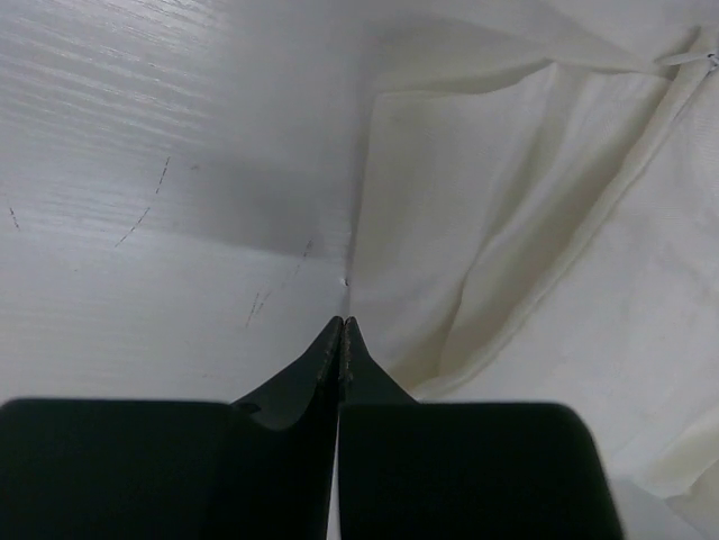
Q1. Checking: how far is point (x=48, y=180) from my camera right now? No need to be exact. Tell me briefly.
A1. Looks like 133 millimeters.

Q2. I need the depth offset of point (x=46, y=390) relative to point (x=133, y=23), please. No need to be exact. Tell me briefly.
A2. By about 58 millimeters.

Q3. Does point (x=206, y=54) or point (x=8, y=377) sit farther from the camera? Answer in a sentence.
A3. The farther one is point (x=8, y=377).

Q4. Compute the norm of the vector from point (x=64, y=186) to point (x=8, y=377). No need to be exact. Tell me briefly.
A4. Around 87 millimeters.

Q5. How far into the scene is point (x=64, y=186), counting from the camera? No need to be exact. Answer in a sentence.
A5. The camera is 135 millimeters from point (x=64, y=186).

Q6. How far into the scene is point (x=316, y=333), counting from the camera? No need to be exact. Answer in a sentence.
A6. It's roughly 182 millimeters from the lens.

